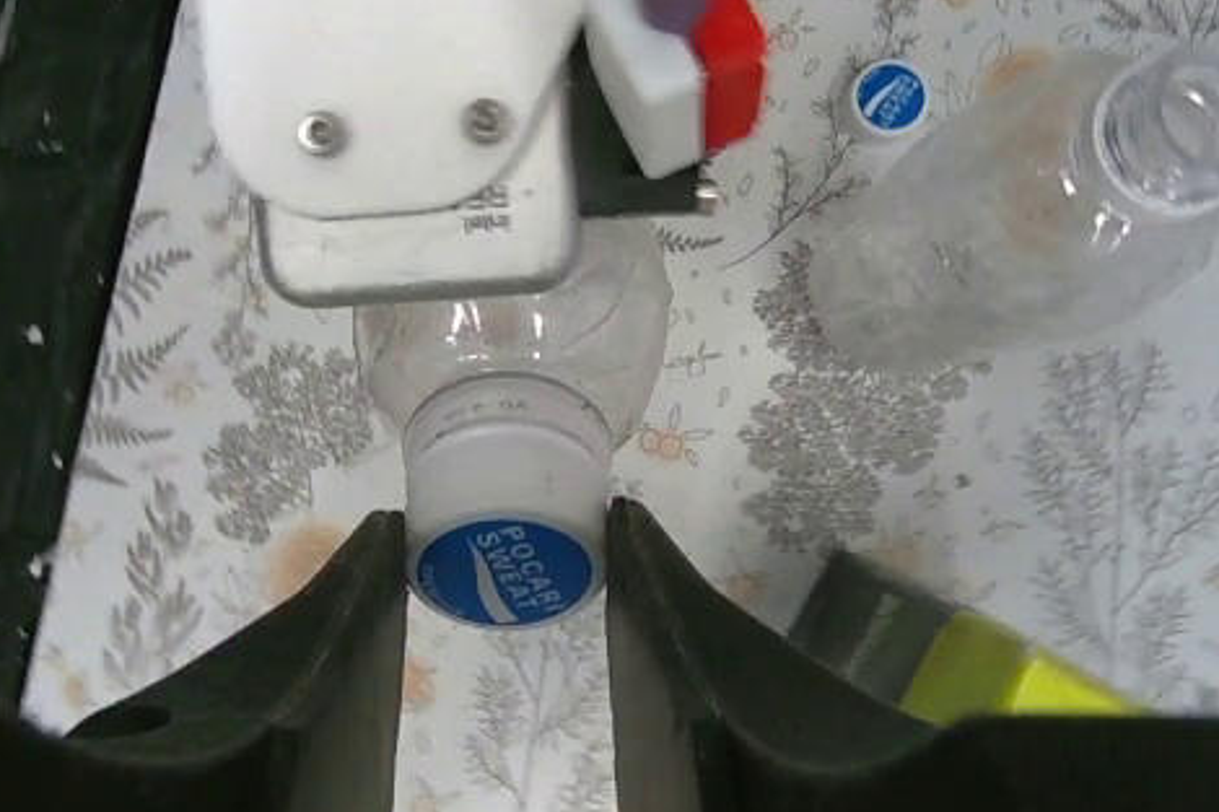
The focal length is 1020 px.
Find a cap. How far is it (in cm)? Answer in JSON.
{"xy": [504, 450], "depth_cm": 14.4}
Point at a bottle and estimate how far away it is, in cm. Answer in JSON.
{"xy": [1064, 203], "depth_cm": 20.8}
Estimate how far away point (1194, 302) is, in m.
0.377
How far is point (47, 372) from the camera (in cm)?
41.7
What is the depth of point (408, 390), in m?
0.162
